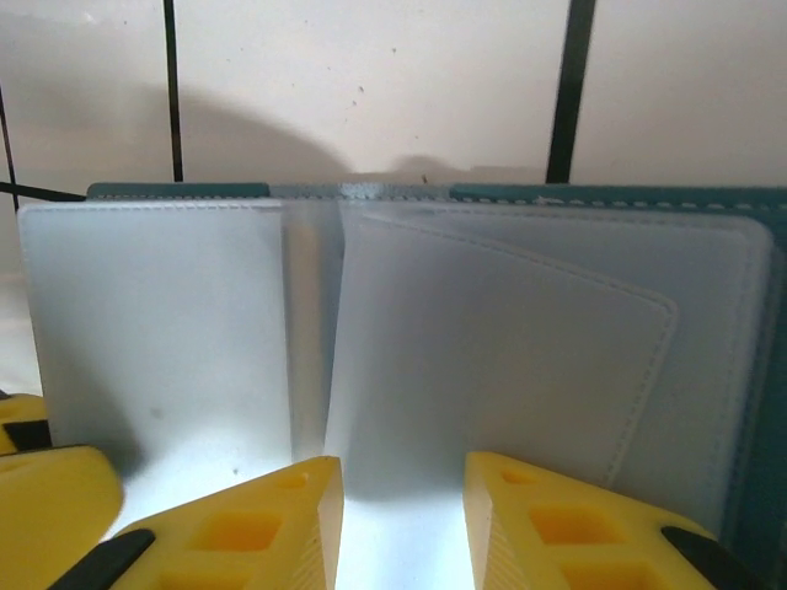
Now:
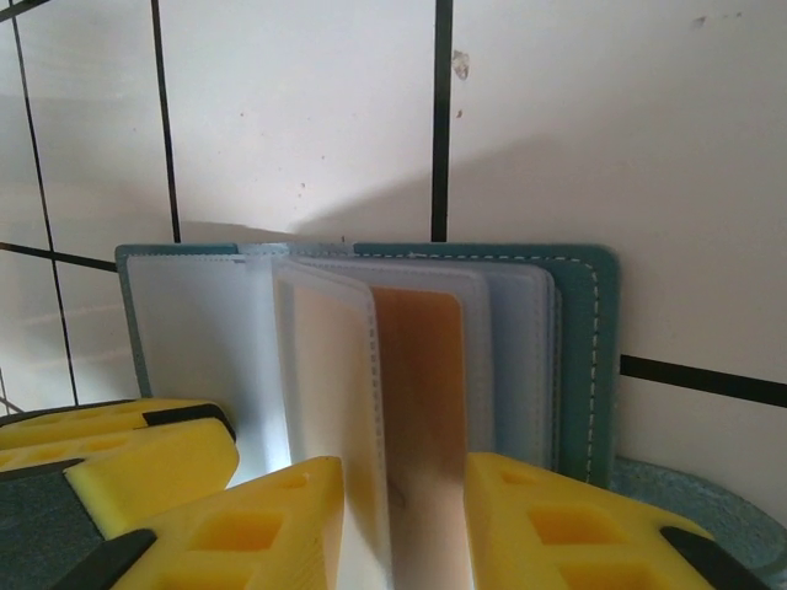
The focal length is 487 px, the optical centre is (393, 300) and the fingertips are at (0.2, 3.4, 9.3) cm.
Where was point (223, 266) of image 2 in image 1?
[238, 214]
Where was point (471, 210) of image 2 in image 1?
[614, 142]
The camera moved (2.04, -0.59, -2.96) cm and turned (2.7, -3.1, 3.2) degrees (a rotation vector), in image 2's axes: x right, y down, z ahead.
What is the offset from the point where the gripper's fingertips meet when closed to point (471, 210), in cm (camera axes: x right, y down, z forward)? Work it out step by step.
Same point in image 1: (614, 142)
Lens distortion: small
Corrected for the turn = (614, 142) rotated by (-2.7, 3.1, -3.2) degrees = (634, 150)
Disparity in x = 634 - 471 = 163 px
Pixels from centre = 634 - 393 = 241 px
Depth = (focal length × move right - pixels from centre × move ahead) / disparity = (487 × 2.04 - 241 × (-2.96)) / 163 = (993.48 - (-713.36)) / 163 = 1706.84 / 163 = 10.5 cm
Right of the camera = (x - centre x) × depth / focal length = (471 - 393) × 10.5 / 487 = 1.7 cm
Down from the camera = (y - centre y) × depth / focal length = (210 - 300) × 10.5 / 487 = -1.9 cm
Offset = (right, down, depth) - fingertips = (1.7, -1.9, 10.5) - (0.2, 3.4, 9.3) = (1.5, -5.3, 1.2) cm
Between the fingers? no
